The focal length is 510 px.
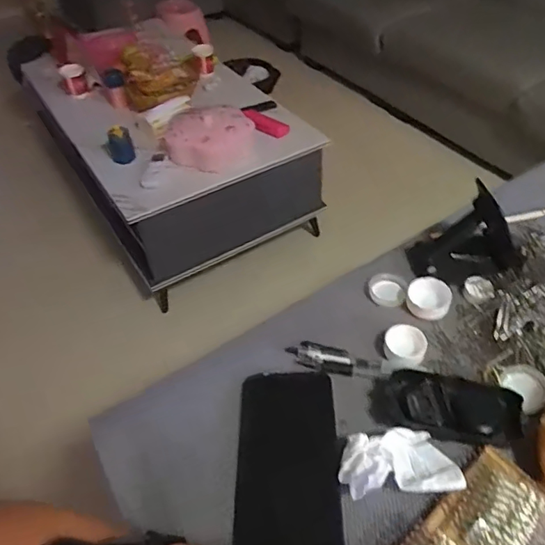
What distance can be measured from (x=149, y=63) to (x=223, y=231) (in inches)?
24.17

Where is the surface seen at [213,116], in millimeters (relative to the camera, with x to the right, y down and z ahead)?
(-156, -411, 1350)

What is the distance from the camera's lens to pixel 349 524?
39.6 centimetres

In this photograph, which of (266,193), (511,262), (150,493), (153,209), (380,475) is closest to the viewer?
(380,475)

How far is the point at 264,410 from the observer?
1.522 ft

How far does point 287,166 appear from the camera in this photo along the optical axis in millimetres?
1394

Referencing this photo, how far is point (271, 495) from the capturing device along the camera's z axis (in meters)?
0.44

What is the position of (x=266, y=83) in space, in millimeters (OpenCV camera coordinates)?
(-21, -716, 1930)

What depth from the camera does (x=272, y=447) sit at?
1.462ft

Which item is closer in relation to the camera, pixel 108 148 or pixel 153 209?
pixel 153 209

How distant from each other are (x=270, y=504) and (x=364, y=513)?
8.1 centimetres

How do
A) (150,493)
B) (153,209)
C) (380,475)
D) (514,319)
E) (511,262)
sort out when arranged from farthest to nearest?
(153,209), (511,262), (514,319), (150,493), (380,475)

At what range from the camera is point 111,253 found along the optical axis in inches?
66.11

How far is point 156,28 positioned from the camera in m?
2.04

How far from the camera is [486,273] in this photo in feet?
1.79

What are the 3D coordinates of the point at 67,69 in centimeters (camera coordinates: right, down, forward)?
(-65.8, -65.3, 166.1)

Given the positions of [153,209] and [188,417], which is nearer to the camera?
[188,417]

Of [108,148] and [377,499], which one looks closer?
[377,499]

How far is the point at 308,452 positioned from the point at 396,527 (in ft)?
0.30

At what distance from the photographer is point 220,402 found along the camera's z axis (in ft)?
1.53

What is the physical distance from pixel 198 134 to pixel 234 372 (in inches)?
37.98

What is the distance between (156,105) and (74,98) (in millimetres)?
329

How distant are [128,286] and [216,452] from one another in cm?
127.5
